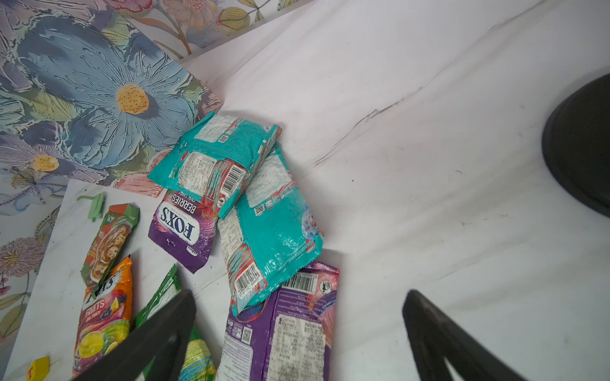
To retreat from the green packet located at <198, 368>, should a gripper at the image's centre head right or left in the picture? right
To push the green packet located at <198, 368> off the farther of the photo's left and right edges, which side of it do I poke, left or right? left
